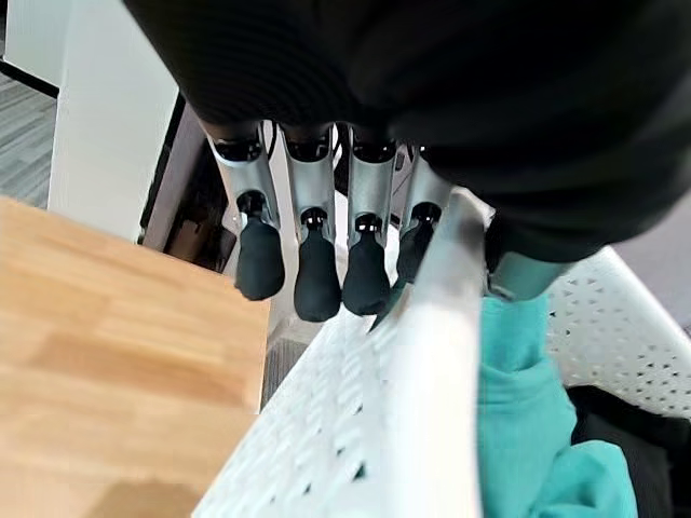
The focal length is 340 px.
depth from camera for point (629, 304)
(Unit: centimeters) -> 23.7 centimeters
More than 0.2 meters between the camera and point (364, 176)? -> no
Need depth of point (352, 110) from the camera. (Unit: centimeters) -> 7.9 centimeters
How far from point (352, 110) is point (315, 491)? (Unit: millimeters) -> 84 millimeters
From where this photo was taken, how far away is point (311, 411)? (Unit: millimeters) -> 100 millimeters
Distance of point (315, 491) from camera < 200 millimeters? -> yes
